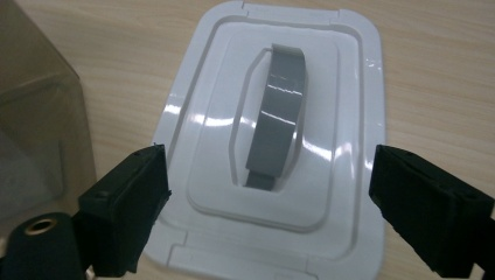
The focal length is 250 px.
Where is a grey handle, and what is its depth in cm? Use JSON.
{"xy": [278, 123], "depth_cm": 16.0}
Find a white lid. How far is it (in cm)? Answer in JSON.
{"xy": [326, 75], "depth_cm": 22.1}
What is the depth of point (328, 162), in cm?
18.8
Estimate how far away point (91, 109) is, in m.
0.222
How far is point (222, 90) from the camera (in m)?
0.217
